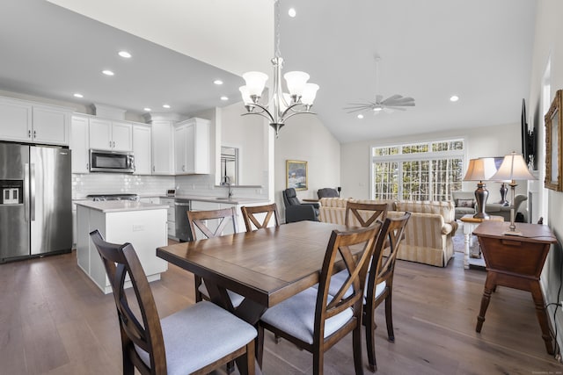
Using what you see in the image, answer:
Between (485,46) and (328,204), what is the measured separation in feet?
13.1

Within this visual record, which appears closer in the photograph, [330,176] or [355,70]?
[355,70]

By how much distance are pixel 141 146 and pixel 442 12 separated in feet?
19.1

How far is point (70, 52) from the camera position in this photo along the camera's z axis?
295cm

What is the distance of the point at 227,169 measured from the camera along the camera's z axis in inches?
278

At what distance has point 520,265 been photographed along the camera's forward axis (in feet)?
6.30

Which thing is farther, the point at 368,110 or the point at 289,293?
the point at 368,110

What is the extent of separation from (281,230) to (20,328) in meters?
2.15

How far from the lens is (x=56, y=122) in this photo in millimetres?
4293

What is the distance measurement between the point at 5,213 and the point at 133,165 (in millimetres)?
1960

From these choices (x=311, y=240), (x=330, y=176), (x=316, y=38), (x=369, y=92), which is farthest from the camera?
(x=330, y=176)

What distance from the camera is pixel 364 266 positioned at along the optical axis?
4.59 feet

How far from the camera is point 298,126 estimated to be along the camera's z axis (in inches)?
326

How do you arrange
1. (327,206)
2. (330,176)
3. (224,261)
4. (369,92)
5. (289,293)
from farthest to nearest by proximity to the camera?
(330,176) → (369,92) → (327,206) → (224,261) → (289,293)

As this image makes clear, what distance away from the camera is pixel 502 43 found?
4770mm

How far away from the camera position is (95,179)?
5105 mm

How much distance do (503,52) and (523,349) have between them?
5.25 m

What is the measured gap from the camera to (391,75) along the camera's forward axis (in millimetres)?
6043

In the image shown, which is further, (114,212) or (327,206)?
(327,206)

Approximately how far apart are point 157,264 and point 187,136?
285 cm

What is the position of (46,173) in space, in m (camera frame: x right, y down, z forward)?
(-3.49, -0.21, 4.08)

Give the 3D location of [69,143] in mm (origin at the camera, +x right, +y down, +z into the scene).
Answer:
(-3416, -707, 4418)

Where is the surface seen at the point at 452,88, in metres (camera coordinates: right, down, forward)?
(3.80, -2.21, 6.11)
